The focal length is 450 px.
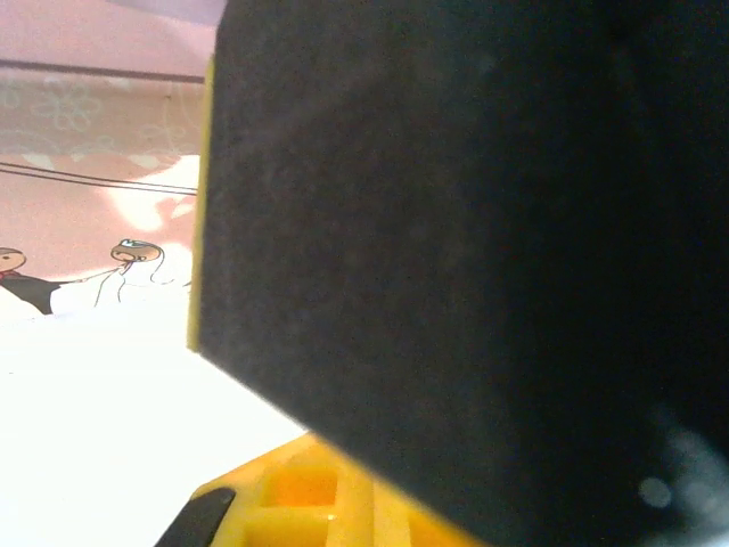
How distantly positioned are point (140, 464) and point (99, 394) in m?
0.022

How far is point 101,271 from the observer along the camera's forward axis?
11.8 cm

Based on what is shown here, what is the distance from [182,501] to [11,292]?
69 mm

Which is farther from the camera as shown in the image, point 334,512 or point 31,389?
point 31,389

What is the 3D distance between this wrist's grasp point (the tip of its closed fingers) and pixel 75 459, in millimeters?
79

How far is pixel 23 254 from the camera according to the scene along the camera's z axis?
3.98 inches

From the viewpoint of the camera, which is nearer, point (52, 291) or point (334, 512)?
point (334, 512)

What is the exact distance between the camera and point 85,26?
7.0 cm

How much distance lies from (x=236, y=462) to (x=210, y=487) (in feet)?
0.228

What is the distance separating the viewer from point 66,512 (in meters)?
0.107

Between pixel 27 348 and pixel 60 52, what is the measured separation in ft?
0.287

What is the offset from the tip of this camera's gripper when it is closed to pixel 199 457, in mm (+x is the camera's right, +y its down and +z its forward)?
(-48, 17, 31)

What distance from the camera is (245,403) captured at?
13.7 centimetres

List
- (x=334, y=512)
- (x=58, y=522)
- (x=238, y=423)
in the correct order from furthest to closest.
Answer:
(x=238, y=423)
(x=58, y=522)
(x=334, y=512)

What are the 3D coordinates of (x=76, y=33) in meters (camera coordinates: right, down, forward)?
(-0.045, -0.037, 0.069)

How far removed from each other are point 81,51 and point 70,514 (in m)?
0.104

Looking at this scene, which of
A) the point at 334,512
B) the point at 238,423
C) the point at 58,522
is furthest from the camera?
the point at 238,423

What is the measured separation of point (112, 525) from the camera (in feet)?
0.360

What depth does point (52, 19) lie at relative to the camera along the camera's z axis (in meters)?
0.068

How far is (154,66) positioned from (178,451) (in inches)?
3.88

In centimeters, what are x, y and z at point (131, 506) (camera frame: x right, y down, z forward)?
(-6.0, 6.0, 11.3)

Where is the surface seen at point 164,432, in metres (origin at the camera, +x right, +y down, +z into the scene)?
(-0.056, 0.044, 0.124)

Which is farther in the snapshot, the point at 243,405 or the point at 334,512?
the point at 243,405

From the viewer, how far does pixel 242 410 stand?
135 mm

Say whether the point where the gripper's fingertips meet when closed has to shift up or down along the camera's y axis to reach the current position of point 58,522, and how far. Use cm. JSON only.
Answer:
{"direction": "down", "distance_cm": 2.5}

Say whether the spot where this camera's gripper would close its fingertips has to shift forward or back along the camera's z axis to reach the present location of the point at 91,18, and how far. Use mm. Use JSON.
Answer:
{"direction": "back", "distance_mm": 22}

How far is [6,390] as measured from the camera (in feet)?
0.372
